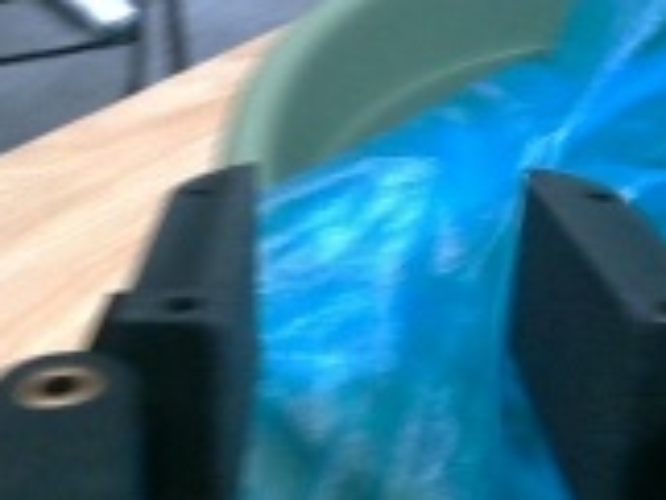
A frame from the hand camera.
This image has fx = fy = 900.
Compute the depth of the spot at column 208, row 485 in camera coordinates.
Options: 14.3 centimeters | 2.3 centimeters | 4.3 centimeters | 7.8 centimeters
7.8 centimeters
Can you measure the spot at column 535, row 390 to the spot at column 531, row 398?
0.2 centimeters
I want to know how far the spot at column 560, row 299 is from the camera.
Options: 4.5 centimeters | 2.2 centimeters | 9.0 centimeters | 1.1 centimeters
9.0 centimeters
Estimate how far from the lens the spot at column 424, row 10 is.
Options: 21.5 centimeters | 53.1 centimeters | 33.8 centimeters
21.5 centimeters
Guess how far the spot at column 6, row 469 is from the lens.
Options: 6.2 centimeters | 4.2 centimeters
6.2 centimeters
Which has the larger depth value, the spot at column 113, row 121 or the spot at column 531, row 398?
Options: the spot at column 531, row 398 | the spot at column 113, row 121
the spot at column 113, row 121
